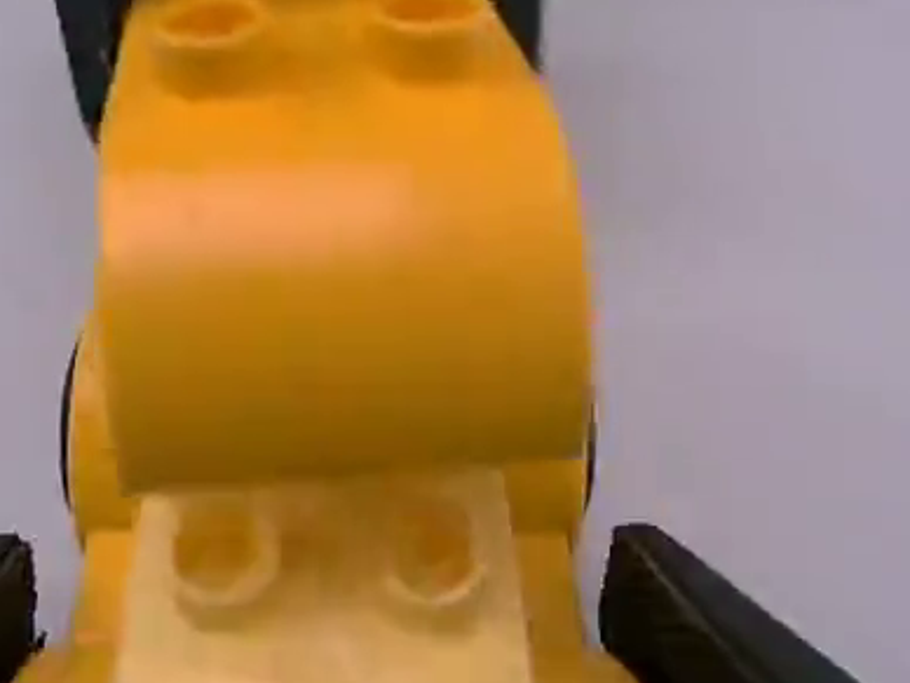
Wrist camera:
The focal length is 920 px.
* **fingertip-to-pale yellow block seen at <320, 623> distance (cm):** 3.5
